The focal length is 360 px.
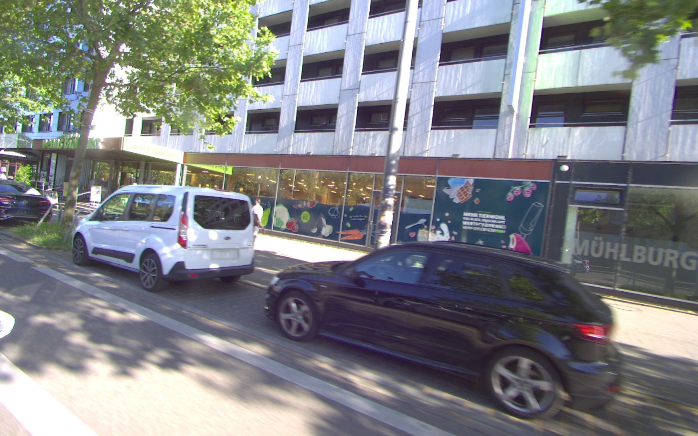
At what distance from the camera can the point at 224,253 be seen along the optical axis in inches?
250

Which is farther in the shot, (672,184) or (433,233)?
(433,233)

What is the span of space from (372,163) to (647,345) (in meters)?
10.8

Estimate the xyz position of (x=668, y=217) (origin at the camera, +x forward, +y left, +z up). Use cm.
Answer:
(1585, -1406, 44)

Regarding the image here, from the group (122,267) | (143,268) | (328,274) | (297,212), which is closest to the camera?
(328,274)

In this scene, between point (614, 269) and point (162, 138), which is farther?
point (162, 138)

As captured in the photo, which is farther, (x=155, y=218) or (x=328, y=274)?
(x=155, y=218)

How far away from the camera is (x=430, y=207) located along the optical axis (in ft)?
45.8

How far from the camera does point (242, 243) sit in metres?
6.71

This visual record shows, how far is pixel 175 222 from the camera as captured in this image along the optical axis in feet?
19.2

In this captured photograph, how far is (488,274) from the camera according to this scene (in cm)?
374

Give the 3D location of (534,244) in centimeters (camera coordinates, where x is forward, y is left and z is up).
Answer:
(1174, -601, -52)

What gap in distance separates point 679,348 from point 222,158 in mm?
19632

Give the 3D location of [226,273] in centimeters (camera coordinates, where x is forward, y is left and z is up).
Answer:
(629, 217, -77)

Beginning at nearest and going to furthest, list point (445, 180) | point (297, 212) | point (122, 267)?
point (122, 267)
point (445, 180)
point (297, 212)

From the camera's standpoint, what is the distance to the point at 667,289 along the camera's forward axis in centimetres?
1005

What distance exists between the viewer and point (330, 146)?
18.8m

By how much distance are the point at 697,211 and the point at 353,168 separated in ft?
40.8

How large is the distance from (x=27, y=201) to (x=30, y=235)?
2.76 m

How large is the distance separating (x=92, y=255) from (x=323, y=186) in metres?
14.2

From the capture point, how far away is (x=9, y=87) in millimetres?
19272

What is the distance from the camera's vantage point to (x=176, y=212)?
5897mm

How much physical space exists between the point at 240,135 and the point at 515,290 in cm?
2160
